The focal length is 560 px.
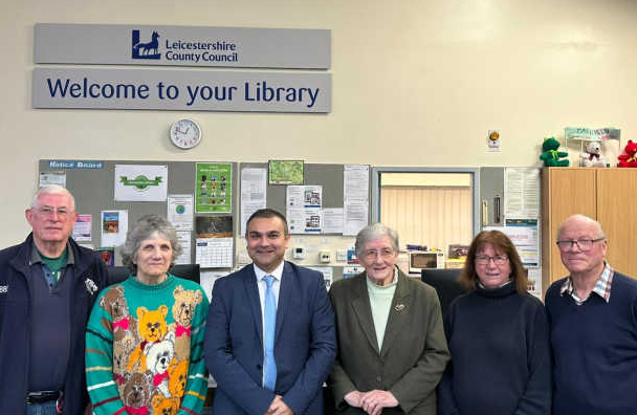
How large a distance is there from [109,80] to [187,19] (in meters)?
0.82

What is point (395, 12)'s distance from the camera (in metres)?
4.68

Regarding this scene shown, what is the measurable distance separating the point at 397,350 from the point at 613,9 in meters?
4.09

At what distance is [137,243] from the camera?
214cm

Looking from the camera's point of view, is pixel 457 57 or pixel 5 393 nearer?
pixel 5 393

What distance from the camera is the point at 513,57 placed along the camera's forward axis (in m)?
4.70

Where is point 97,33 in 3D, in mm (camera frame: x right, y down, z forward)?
(-1830, -1452, 4639)

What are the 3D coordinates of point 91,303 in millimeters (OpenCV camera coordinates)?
(-892, 375, 2258)

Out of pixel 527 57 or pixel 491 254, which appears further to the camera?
pixel 527 57

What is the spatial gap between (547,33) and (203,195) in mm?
3260

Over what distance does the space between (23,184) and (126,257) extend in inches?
117

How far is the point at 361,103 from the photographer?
4.68 metres

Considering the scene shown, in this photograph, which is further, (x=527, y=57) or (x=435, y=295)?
(x=527, y=57)

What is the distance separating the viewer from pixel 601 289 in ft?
6.70

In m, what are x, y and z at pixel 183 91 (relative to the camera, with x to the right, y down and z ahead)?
(-1.12, -0.97, 4.65)

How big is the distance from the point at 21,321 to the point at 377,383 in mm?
1355

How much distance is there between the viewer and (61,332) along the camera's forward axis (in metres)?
2.17

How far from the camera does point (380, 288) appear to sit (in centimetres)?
227

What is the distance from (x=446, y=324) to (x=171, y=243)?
3.80ft

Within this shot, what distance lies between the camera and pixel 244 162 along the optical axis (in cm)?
466

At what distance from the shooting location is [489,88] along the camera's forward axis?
185 inches
